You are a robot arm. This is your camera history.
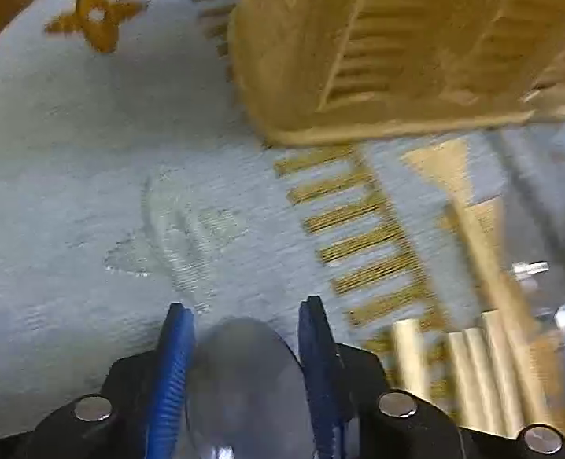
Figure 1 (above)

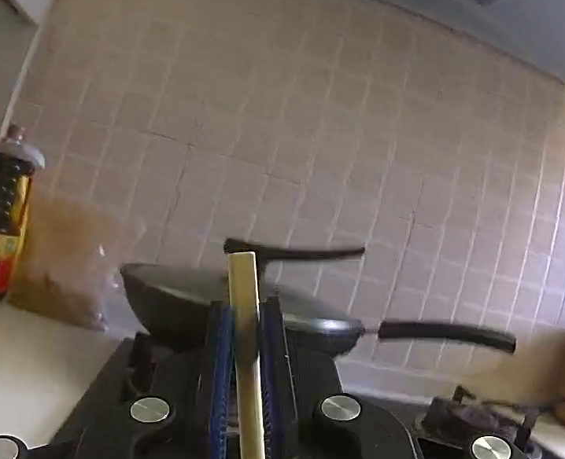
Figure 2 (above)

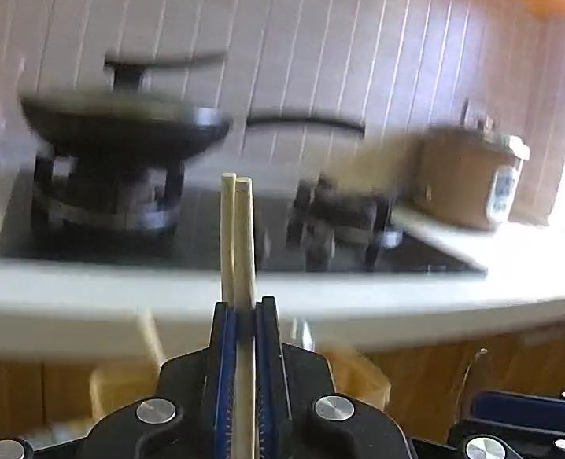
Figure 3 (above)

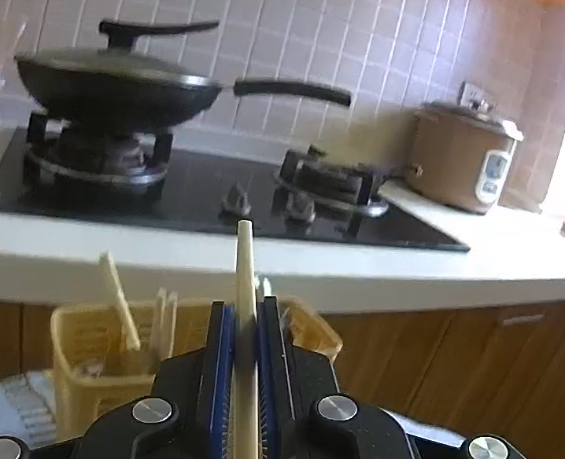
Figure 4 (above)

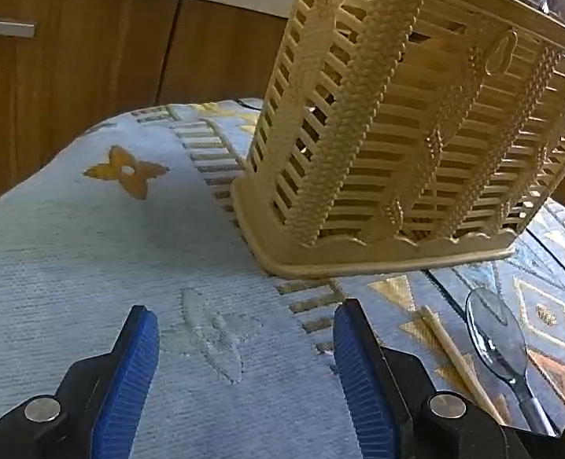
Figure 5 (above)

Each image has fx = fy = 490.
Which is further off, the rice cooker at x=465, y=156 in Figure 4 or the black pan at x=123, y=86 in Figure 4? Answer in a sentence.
The rice cooker, it's more distant.
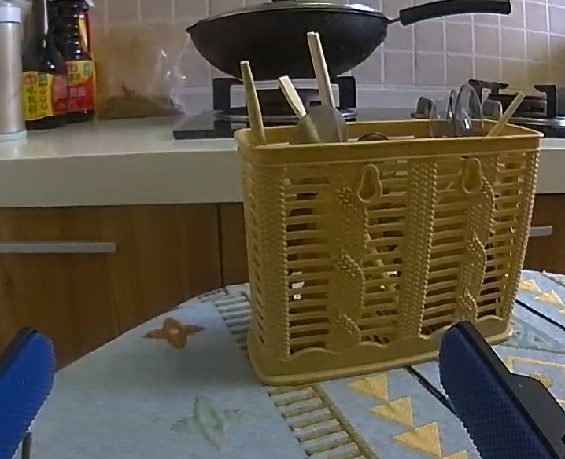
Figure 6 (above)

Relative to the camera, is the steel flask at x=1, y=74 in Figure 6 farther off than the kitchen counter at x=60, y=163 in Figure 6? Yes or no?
Yes.
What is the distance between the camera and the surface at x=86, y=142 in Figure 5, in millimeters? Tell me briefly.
About 248 mm from the camera.
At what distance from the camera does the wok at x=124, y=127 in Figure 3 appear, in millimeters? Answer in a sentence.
It's 532 mm away.
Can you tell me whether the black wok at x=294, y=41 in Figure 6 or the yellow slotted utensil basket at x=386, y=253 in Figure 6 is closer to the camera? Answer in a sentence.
I'd say the yellow slotted utensil basket.
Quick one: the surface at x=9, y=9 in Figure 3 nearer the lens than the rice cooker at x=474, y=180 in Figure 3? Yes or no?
Yes.
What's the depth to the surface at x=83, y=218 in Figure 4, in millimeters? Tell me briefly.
Maybe 487 mm.
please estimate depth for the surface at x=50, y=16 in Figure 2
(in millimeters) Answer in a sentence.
That's 806 mm.
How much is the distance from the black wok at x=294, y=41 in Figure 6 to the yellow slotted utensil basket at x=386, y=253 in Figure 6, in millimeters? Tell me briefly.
Best guess: 427 mm.
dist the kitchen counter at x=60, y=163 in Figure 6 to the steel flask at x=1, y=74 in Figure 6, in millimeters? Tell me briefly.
About 272 mm.
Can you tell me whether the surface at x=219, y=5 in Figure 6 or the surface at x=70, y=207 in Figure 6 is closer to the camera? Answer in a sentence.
The closer one is the surface at x=70, y=207 in Figure 6.
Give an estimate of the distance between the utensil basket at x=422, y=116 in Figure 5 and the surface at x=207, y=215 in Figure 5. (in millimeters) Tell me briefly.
Looks like 110 mm.
